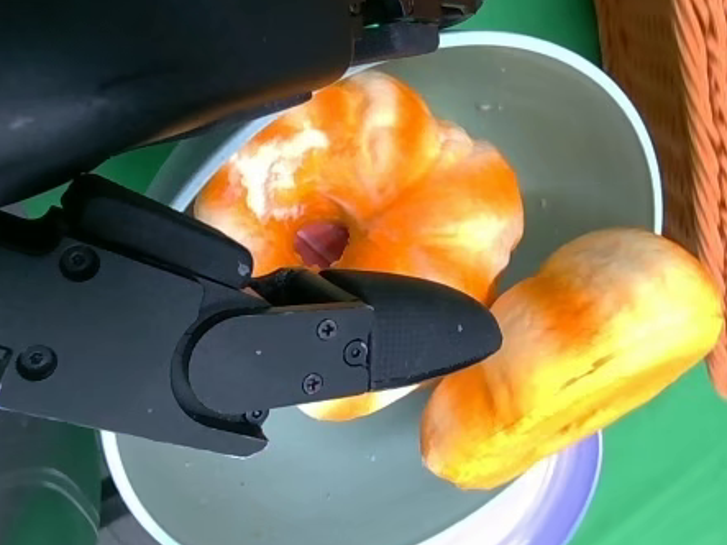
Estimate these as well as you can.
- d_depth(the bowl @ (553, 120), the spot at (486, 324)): 6.1 centimeters
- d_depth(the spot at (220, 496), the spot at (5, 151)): 15.0 centimeters
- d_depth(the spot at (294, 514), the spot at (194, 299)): 12.5 centimeters
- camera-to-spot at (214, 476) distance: 21.9 centimeters
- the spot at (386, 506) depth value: 24.8 centimeters
